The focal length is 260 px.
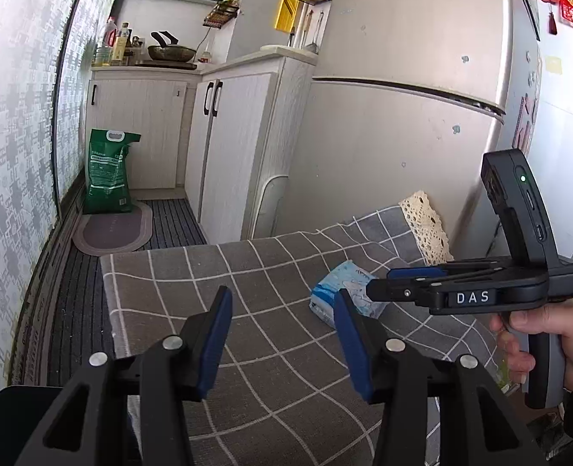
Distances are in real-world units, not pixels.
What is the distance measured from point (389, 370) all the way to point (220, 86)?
0.967m

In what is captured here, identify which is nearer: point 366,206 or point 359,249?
point 359,249

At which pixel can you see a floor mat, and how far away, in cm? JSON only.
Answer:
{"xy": [113, 230], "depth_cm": 97.4}

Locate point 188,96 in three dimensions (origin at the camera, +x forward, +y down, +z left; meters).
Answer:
(1.145, -0.695, 0.499)

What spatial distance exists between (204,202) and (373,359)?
39.97 inches

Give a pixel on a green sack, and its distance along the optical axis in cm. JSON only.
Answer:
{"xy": [107, 175], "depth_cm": 102.1}

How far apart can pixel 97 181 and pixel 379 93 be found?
4.048ft

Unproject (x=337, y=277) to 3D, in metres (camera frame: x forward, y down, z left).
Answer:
(0.220, 0.038, -0.044)

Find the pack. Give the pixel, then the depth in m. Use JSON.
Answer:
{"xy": [351, 277], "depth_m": 0.223}

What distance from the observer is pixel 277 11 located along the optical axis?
1090 mm

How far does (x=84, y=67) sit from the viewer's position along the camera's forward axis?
79.6 centimetres

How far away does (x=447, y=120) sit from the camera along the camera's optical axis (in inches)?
10.42

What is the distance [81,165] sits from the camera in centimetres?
114.4

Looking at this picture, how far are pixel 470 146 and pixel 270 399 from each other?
1.069 ft

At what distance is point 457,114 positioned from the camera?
0.251m

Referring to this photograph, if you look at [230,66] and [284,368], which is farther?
[230,66]

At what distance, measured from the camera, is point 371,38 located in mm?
340

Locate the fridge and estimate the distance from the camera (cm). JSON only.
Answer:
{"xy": [412, 94], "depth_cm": 29.9}

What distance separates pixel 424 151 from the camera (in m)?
0.300

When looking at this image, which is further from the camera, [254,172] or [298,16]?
[298,16]

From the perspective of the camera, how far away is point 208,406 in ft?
0.343
